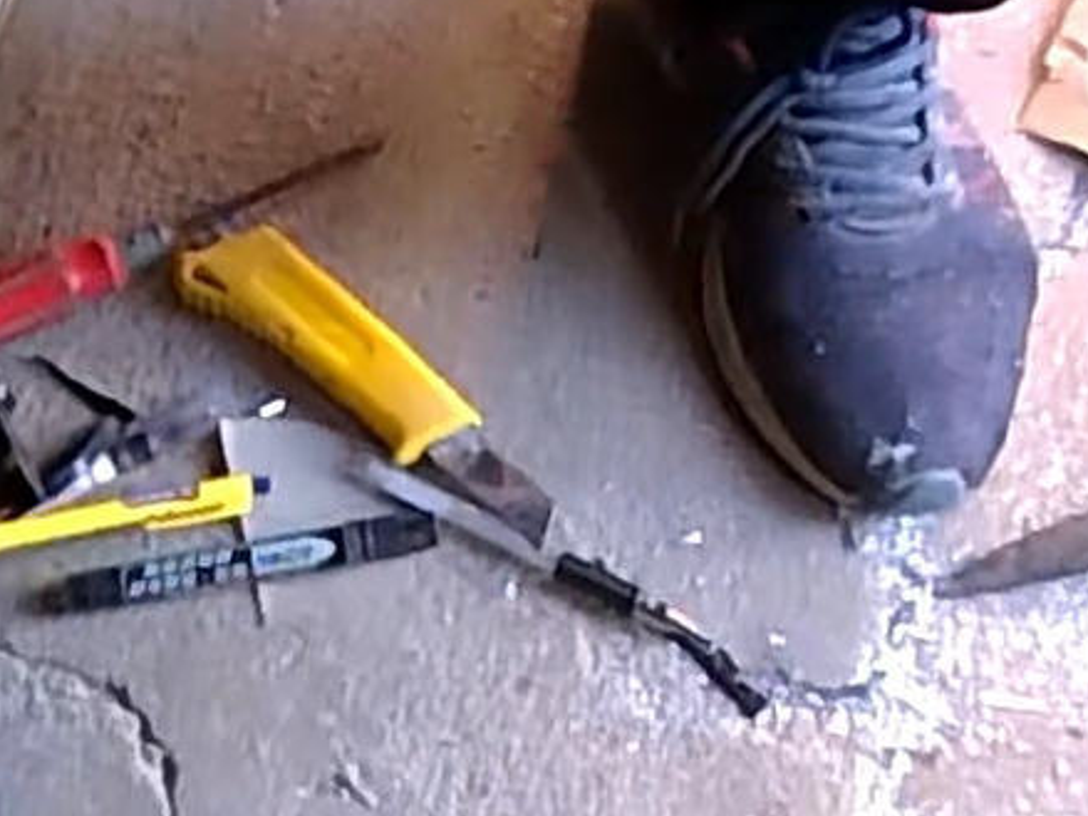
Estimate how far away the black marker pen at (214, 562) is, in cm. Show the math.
Edge pixels: (37, 602), (438, 531)
Physical span across the view ≈ 13.9 cm
Span in pixels = √((438 − 37)² + (602 − 531)²) = 407 px
Focal length ≈ 1680 px
Distance from the camera = focal length × physical span ÷ span in pixels = 1680 × 13.9 ÷ 407 = 57.4 cm
